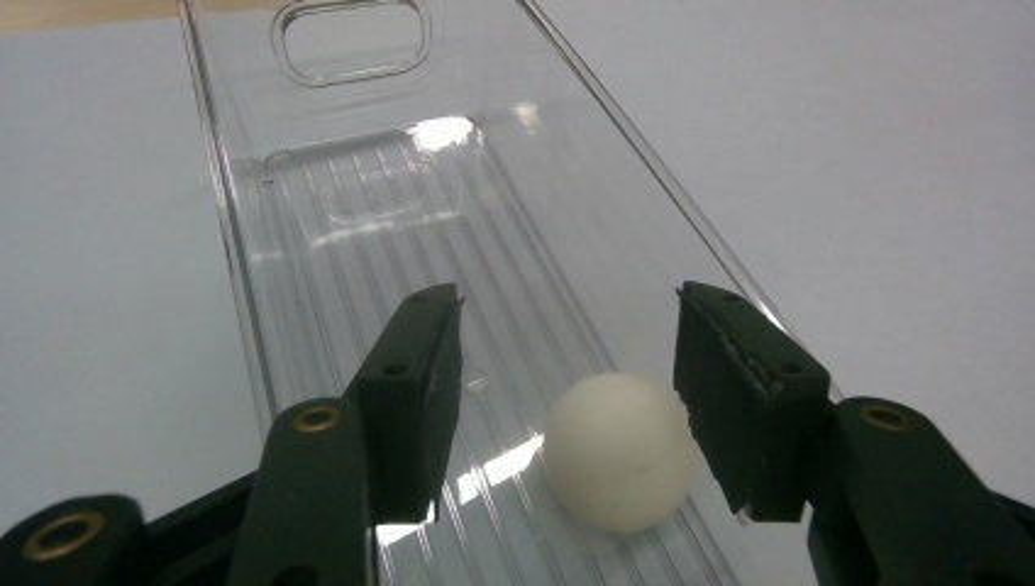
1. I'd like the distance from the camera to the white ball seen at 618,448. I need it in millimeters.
Estimated at 112 mm.
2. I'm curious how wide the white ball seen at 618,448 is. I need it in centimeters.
3.5 cm wide.
